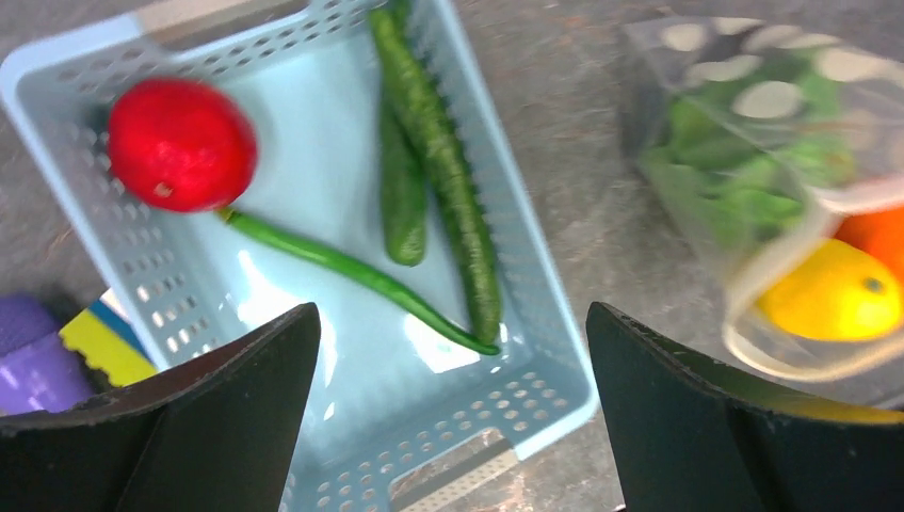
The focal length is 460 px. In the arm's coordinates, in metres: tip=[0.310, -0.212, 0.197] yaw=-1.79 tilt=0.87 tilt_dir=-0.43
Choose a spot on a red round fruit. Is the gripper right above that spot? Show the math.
Red round fruit: at (183, 146)
Going straight down, the gripper lands at: (392, 273)
Gap right in the picture: about -0.111 m
Gap up in the picture: about 0.073 m
Picture right, in the arm's axes = (cos(yaw), sin(yaw)) = (cos(-1.79), sin(-1.79)) = (-0.217, -0.976)
Picture up, in the arm's axes = (-sin(yaw), cos(yaw)) = (0.976, -0.217)
Move = gap right * picture right + gap up * picture up = -0.111 * (-0.217, -0.976) + 0.073 * (0.976, -0.217) = (0.095, 0.092) m
Goal = tip + move = (0.310, -0.212) + (0.095, 0.092) = (0.405, -0.120) m
Length of the move = sqrt(0.095^2 + 0.092^2) = 0.132 m
Lined up (within 0.02 m)? 0.132 >= 0.02, so no
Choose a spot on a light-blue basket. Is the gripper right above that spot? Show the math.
Light-blue basket: at (409, 395)
Going straight down, the gripper lands at: (392, 273)
Gap right in the picture: about 0.012 m
Gap up in the picture: about -0.090 m
Picture right, in the arm's axes = (cos(yaw), sin(yaw)) = (cos(-1.79), sin(-1.79)) = (-0.217, -0.976)
Picture up, in the arm's axes = (-sin(yaw), cos(yaw)) = (0.976, -0.217)
Move = gap right * picture right + gap up * picture up = 0.012 * (-0.217, -0.976) + (-0.090) * (0.976, -0.217) = (-0.090, 0.008) m
Goal = tip + move = (0.310, -0.212) + (-0.090, 0.008) = (0.220, -0.204) m
Length of the move = sqrt((-0.090)^2 + 0.008^2) = 0.090 m
Lined up (within 0.02 m)? 0.090 >= 0.02, so no
